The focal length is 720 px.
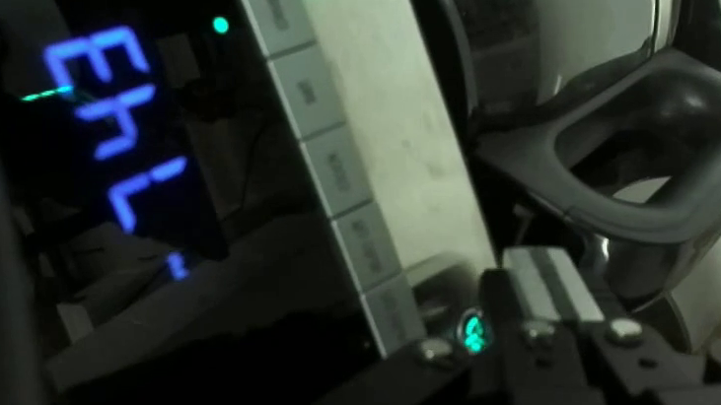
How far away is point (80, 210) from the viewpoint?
11.5cm

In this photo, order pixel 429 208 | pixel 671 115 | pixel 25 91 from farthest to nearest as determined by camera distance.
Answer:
pixel 671 115, pixel 429 208, pixel 25 91

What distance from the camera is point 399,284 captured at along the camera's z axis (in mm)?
149

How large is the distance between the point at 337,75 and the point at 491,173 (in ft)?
0.236

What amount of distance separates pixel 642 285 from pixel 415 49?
97mm

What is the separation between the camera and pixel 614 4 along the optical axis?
0.830 feet

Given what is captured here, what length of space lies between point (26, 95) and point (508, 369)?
3.36 inches

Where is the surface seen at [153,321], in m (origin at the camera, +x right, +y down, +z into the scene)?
(-0.034, 0.020, 0.121)

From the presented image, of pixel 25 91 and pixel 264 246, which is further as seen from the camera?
pixel 264 246

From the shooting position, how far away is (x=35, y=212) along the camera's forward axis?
111mm

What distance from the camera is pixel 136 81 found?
122 millimetres

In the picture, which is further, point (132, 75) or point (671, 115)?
point (671, 115)

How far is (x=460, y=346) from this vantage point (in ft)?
0.401

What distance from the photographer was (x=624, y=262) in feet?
0.631

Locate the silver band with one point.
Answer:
(366,33)

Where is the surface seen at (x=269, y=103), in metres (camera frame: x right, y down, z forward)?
(-0.017, -0.018, 0.135)

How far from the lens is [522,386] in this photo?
0.344 ft

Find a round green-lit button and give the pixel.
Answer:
[474,332]

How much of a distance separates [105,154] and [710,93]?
22.7 cm
